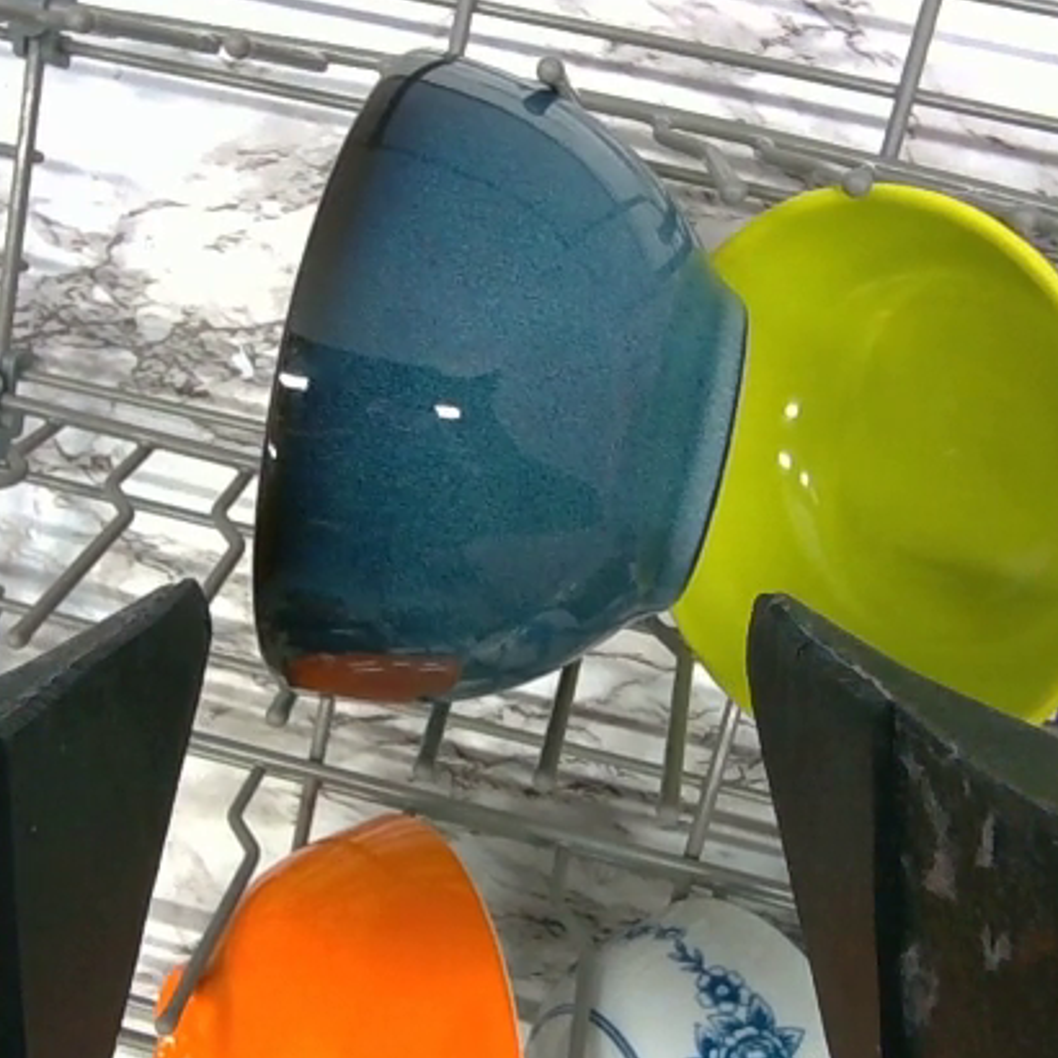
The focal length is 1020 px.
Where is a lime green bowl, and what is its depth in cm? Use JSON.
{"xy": [948, 473], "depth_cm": 22.0}
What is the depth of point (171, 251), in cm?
30.6
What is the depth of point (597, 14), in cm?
28.3
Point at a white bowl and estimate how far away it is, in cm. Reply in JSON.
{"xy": [705, 1007], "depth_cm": 22.4}
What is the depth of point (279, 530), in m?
0.14
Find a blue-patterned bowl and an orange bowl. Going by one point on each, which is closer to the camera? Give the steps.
Blue-patterned bowl: at (512, 357), depth ≈ 14.5 cm
Orange bowl: at (357, 981), depth ≈ 21.4 cm
Depths: 14.5 < 21.4
Closer to the camera: blue-patterned bowl
